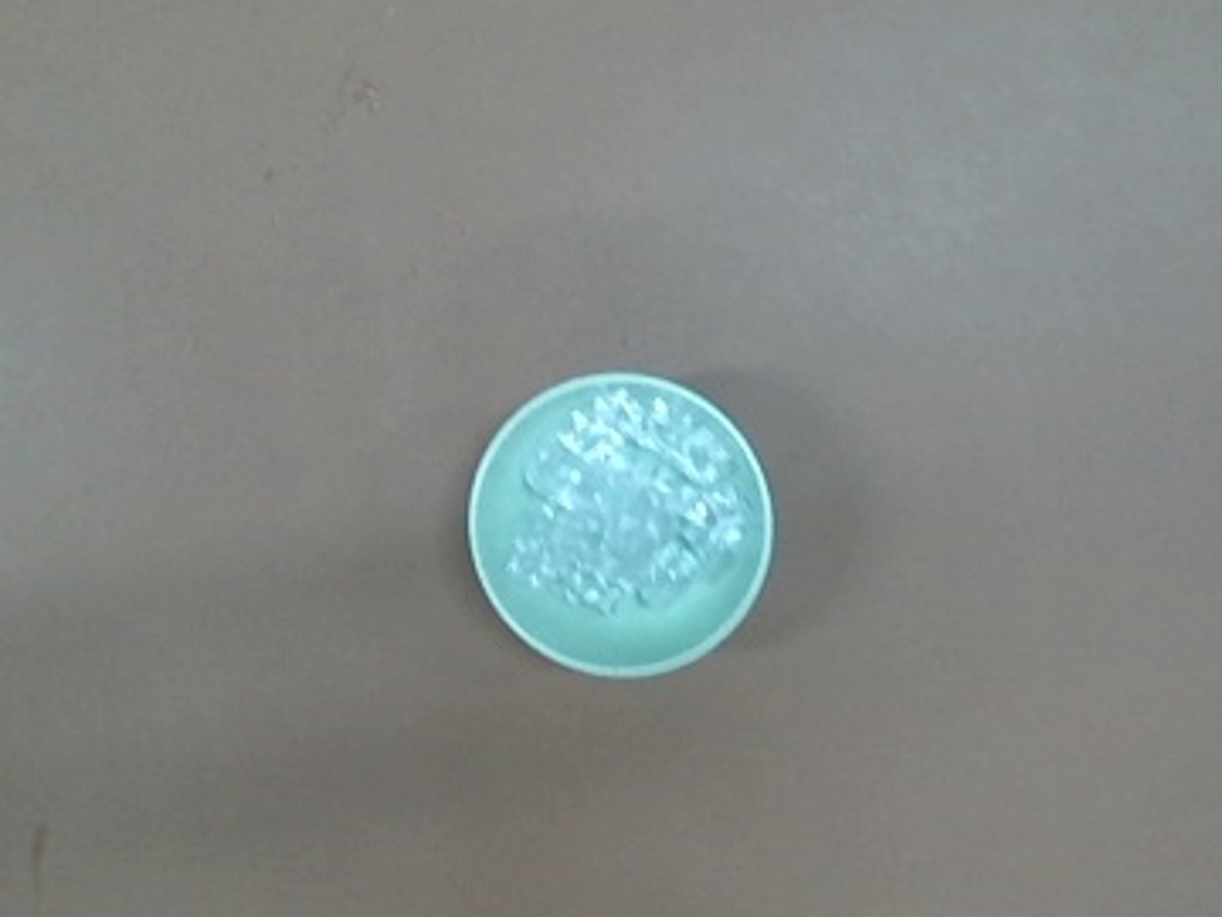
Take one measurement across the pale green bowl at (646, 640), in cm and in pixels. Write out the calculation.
Real size ≈ 13.5 cm
Edge pixels: (470, 526), (772, 526)
Apparent size = 772 - 470 = 302 px
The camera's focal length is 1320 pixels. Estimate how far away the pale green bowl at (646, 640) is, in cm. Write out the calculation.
Depth = focal length · real size / apparent size = 1320 · 13.5 / 302 = 59.0 cm
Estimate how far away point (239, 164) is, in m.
0.616
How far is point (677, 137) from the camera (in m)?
0.604
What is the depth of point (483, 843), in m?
0.662
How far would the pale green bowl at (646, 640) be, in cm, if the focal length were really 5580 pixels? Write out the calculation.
Depth = focal length · real size / apparent size = 5580 · 13.5 / 302 = 249.4 cm
